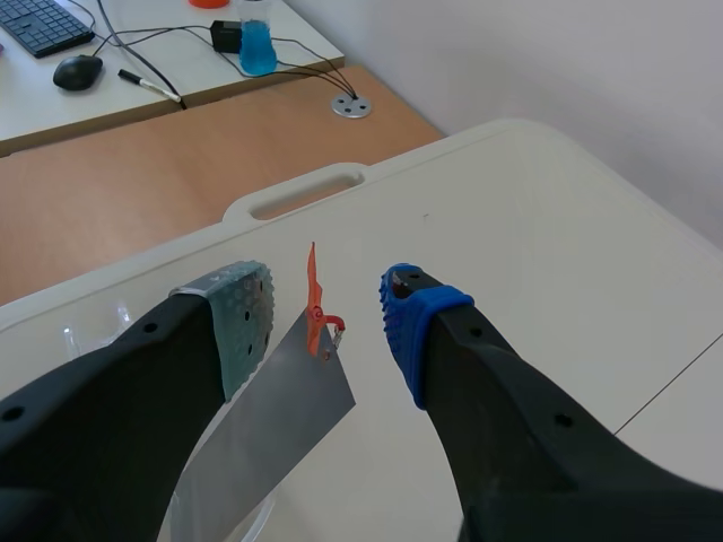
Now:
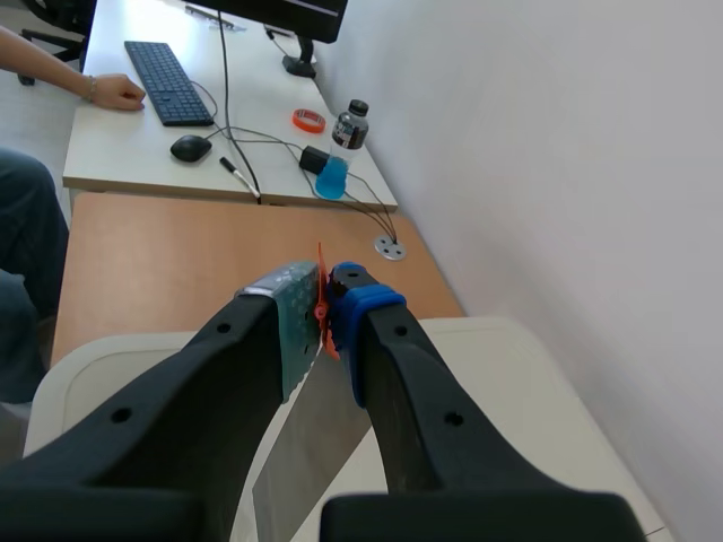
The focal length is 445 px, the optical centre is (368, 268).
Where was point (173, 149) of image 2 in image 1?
[57, 80]
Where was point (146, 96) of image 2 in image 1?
[1, 32]
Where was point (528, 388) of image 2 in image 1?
[558, 189]
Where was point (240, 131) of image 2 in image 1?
[130, 34]
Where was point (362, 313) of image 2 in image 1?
on the gripper
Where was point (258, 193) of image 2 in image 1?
[177, 97]
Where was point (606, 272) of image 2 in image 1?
[614, 19]
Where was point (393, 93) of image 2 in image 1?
out of view
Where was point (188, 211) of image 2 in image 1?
[105, 145]
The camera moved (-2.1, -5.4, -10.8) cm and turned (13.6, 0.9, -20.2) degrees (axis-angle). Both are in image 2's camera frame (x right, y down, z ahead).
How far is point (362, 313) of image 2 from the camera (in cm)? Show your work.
In image 1: it moves with the camera, so can't triangulate
Estimated depth ≈ 10.2 cm
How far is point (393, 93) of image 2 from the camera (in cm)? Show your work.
In image 1: out of view, so can't triangulate
Estimated depth ≈ 112.3 cm
